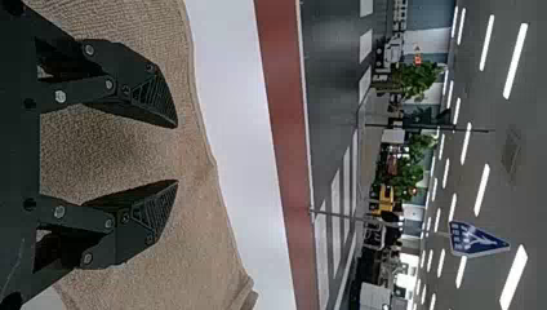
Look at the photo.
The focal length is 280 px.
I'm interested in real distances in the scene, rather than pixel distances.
What is the distance between the spot at pixel (369, 93) and the spot at pixel (284, 94), measured point to point? A rough figure will do. Say it as you would aloud. Answer: five hundred fifty-eight centimetres
How far is the spot at pixel (369, 93) from me, looking through this camera? A rough figure will do. Say it as you would aloud. Answer: seven hundred fifty-seven centimetres
please estimate depth for the spot at pixel (284, 94)
A rough figure will do. Say it as you would aloud. Answer: two hundred sixty-nine centimetres
